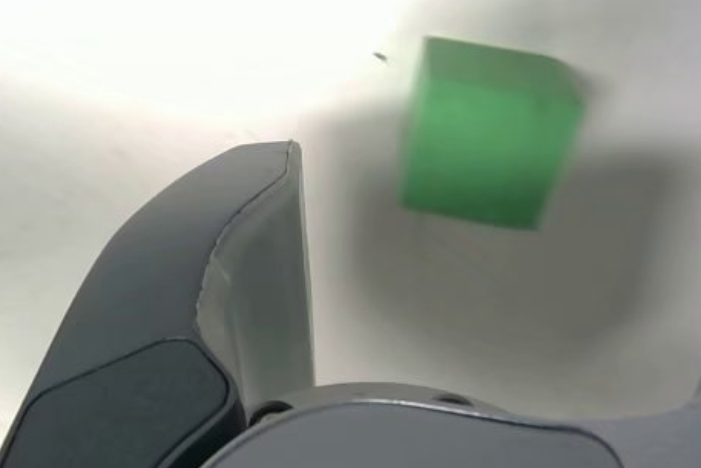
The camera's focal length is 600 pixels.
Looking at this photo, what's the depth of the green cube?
15.5 centimetres
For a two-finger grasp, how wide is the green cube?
4.2 centimetres
